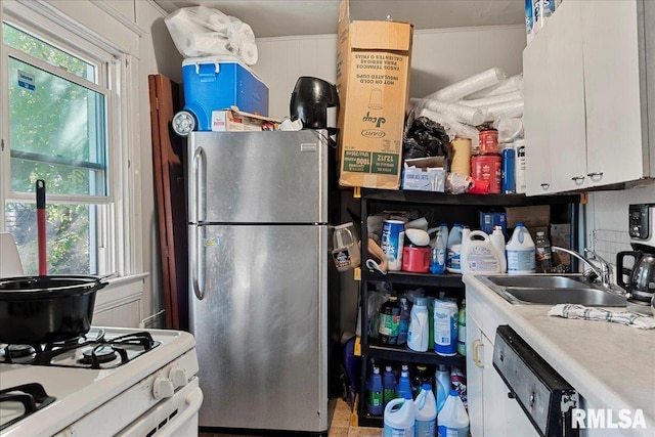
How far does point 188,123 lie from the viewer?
2342mm

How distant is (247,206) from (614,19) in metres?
1.65

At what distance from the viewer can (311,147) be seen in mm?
2051

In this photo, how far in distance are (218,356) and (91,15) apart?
179 centimetres

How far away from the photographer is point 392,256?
2.21 meters

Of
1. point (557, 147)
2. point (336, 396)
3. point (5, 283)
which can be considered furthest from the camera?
point (336, 396)

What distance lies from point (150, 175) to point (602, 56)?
2241 millimetres

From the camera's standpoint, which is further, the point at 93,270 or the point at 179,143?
the point at 179,143

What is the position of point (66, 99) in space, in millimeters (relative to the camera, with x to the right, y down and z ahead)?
(-1224, -556, 1868)

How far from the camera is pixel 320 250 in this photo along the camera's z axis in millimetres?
2055

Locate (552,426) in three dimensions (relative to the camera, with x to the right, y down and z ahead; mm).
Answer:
(507, 469, 900)

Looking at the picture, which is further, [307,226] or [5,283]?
[307,226]

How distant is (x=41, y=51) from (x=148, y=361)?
1561 mm

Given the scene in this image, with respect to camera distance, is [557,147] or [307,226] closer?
[557,147]

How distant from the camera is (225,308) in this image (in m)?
2.10

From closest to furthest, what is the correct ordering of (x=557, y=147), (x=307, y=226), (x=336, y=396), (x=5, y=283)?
(x=5, y=283)
(x=557, y=147)
(x=307, y=226)
(x=336, y=396)

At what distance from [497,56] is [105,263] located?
2715 millimetres

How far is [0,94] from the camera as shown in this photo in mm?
1468

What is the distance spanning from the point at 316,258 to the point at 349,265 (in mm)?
286

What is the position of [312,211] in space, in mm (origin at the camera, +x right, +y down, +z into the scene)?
(-76, -37, 2053)

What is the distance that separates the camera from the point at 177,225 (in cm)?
246

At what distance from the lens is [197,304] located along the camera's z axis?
2117mm

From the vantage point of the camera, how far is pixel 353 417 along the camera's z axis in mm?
2236
